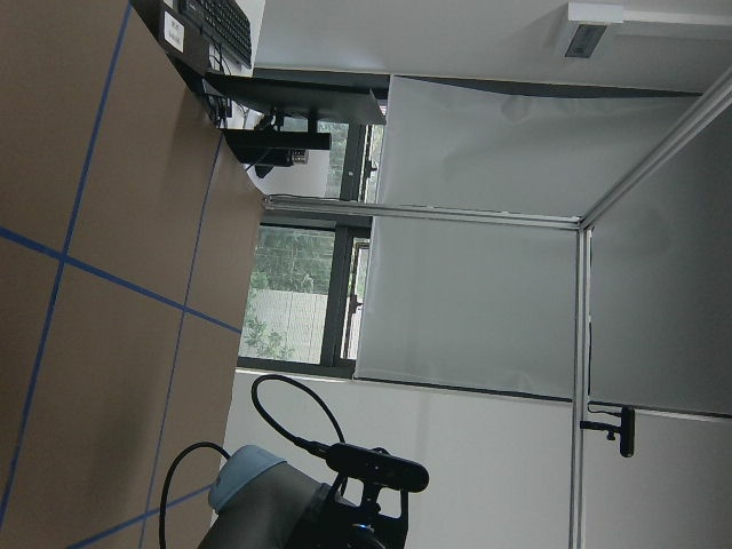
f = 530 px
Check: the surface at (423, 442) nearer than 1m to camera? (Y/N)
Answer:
N
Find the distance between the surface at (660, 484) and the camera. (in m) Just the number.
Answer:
2.466
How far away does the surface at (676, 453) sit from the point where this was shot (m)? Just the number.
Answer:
2.492
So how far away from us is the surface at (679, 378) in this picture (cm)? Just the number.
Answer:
262.2
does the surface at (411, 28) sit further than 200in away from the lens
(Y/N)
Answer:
N
